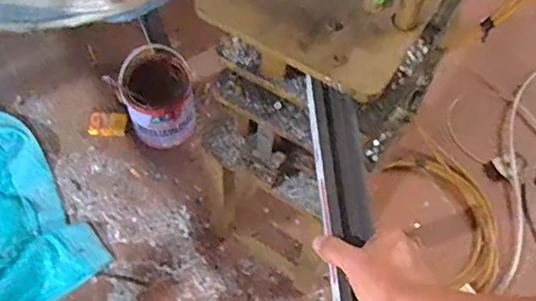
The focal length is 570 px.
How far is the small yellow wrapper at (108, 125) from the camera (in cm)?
150.0
